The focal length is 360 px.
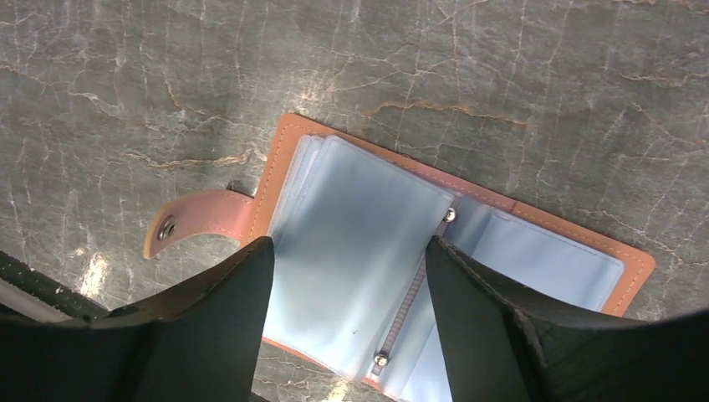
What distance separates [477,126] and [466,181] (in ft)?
0.07

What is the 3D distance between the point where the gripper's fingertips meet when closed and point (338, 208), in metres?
0.02

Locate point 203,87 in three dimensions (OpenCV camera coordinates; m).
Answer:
(-0.064, -0.049, 0.154)

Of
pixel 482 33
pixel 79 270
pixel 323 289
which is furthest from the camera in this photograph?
pixel 79 270

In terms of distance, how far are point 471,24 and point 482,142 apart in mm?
45

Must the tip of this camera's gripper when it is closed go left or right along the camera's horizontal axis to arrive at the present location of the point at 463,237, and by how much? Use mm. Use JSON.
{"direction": "right", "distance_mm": 48}

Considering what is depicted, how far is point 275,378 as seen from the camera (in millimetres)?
178

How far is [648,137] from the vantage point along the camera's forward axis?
0.14 metres

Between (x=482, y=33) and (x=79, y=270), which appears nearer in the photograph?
(x=482, y=33)

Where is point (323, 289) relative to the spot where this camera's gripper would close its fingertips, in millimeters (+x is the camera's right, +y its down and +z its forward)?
(-12, 21, 9)

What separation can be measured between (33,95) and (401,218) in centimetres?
17.7

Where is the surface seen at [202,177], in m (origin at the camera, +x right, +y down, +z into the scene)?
(-0.067, -0.011, 0.162)

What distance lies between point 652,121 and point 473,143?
0.216 ft

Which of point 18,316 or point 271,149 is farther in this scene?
point 18,316

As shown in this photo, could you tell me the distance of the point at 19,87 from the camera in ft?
0.54

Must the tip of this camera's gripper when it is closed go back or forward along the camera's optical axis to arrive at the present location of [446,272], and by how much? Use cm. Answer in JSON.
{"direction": "back", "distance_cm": 3.1}

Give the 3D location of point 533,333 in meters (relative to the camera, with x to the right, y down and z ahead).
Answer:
(0.031, 0.022, 0.061)

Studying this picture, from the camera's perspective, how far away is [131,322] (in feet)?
0.20

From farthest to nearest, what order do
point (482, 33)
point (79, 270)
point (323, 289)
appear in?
point (79, 270)
point (323, 289)
point (482, 33)

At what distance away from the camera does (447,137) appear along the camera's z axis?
0.476 feet

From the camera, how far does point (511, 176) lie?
0.476ft

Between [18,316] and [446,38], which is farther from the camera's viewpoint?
[18,316]

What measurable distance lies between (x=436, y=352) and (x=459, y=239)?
0.162 ft

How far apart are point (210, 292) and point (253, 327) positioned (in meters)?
0.04

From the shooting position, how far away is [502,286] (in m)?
0.09

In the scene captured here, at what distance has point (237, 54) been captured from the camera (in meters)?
0.15

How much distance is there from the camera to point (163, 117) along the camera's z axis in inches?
6.24
